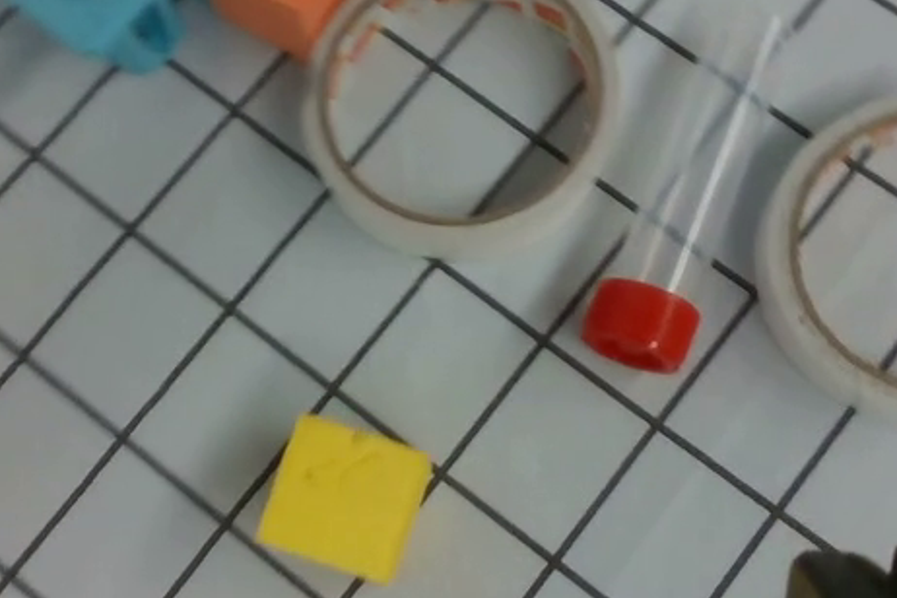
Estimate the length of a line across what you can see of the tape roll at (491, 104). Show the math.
Actual size ≈ 9.2 cm
Edge pixels: (303, 104), (618, 104)
Apparent size = 618 - 303 = 315 px
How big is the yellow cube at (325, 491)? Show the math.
Actual size ≈ 3.6 cm
Edge pixels: (278, 475), (413, 521)
Apparent size = √((413 - 278)² + (521 - 475)²) = 143 px
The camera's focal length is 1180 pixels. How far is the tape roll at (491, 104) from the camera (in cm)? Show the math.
Depth = focal length · actual size / apparent size = 1180 · 9.2 / 315 = 34.5 cm
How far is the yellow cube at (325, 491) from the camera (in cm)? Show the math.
Depth = focal length · actual size / apparent size = 1180 · 3.6 / 143 = 29.7 cm
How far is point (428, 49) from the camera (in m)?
0.361
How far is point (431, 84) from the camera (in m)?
0.359
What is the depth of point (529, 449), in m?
0.326
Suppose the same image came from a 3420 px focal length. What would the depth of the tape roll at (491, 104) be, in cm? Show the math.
Depth = focal length · actual size / apparent size = 3420 · 9.2 / 315 = 99.9 cm
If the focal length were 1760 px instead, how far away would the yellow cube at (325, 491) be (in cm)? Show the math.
Depth = focal length · actual size / apparent size = 1760 · 3.6 / 143 = 44.3 cm
